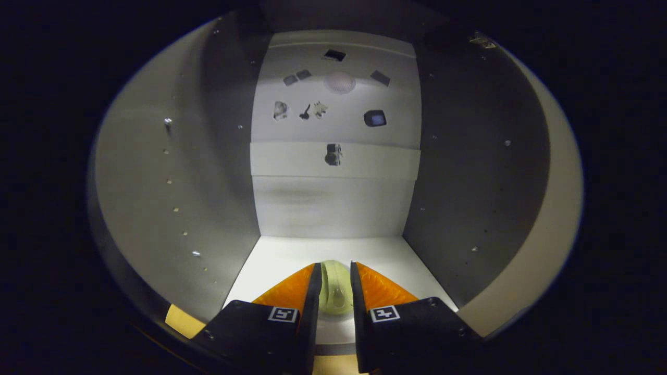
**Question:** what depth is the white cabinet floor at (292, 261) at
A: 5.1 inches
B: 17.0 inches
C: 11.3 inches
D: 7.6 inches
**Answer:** C

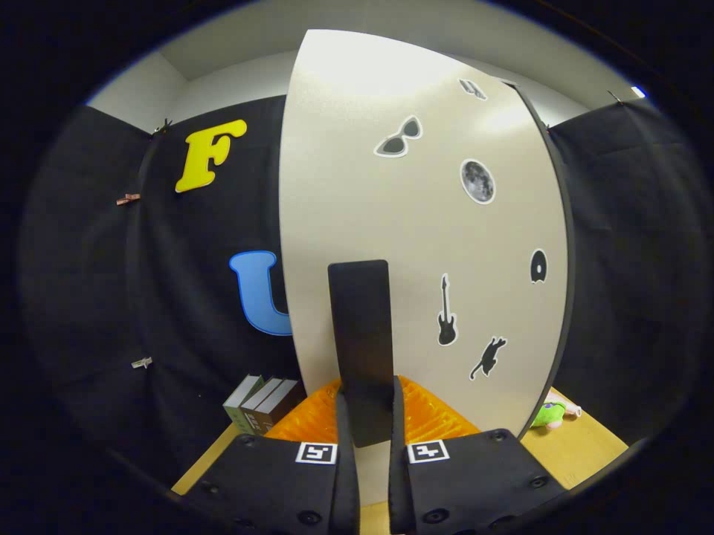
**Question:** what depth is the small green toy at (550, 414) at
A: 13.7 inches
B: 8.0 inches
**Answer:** A

